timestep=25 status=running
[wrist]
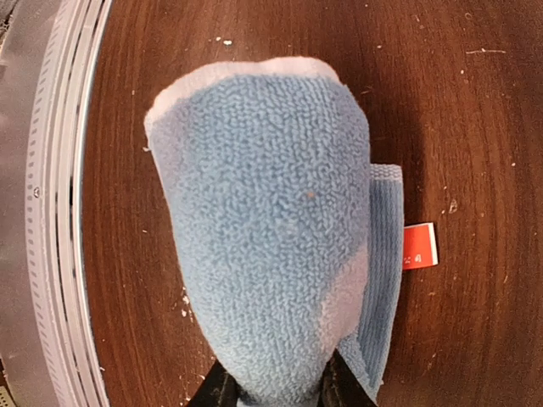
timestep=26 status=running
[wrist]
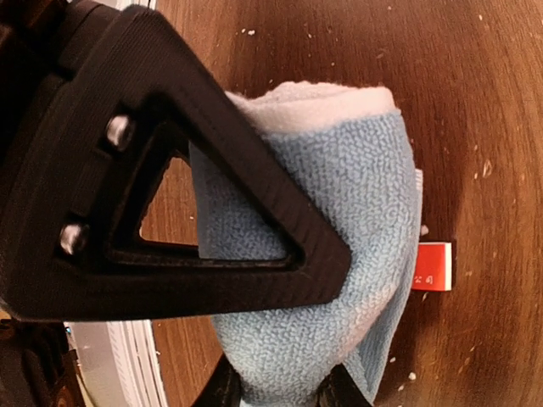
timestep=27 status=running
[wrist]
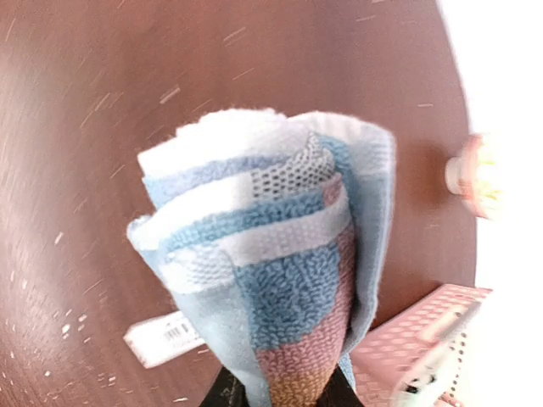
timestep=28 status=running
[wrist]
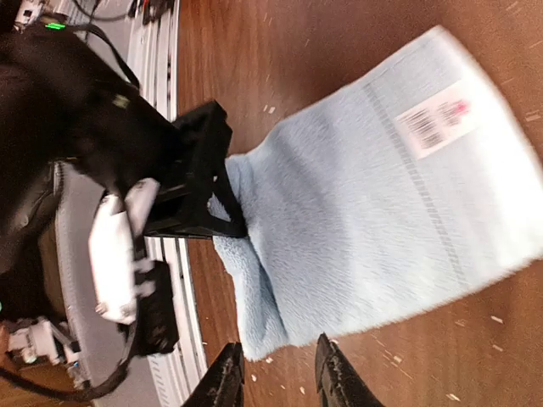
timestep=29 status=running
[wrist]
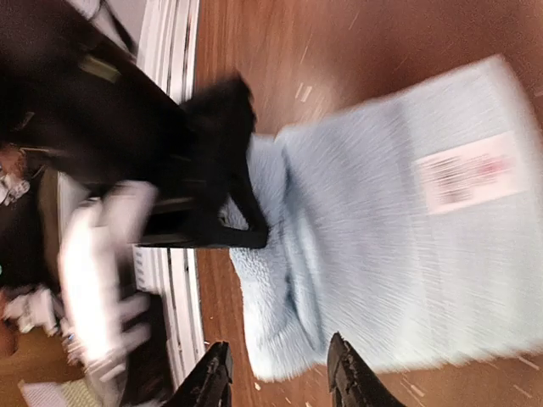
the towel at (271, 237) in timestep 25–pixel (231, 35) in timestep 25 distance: 112 mm
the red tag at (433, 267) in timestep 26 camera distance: 80 mm
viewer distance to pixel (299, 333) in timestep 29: 184 mm
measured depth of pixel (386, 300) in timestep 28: 183 mm
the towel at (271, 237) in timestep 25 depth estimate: 59 mm
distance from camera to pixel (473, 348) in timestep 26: 70 mm
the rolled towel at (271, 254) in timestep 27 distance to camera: 55 mm
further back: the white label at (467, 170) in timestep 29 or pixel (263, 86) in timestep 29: Pixel (263, 86) in timestep 29
